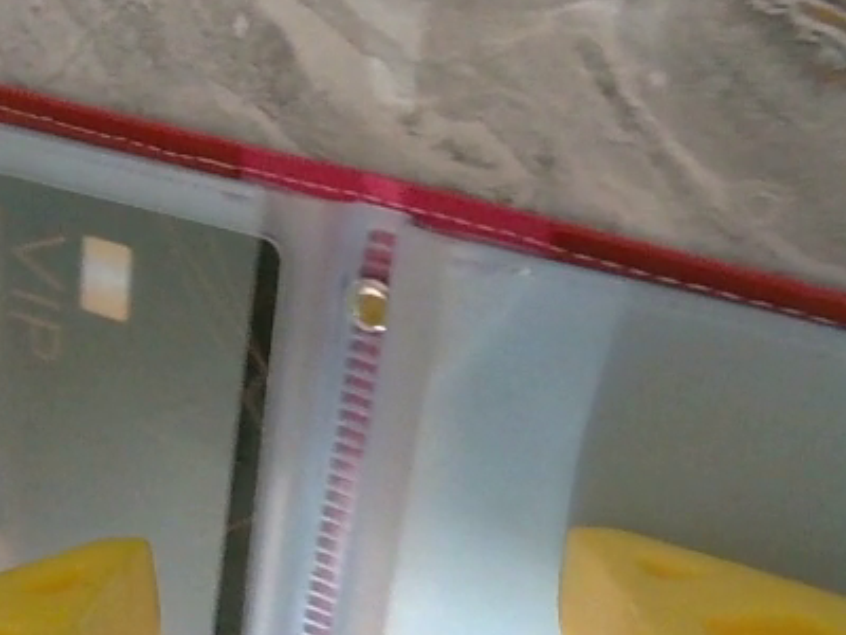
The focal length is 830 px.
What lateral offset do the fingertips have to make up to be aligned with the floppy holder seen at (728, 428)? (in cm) right 4.1
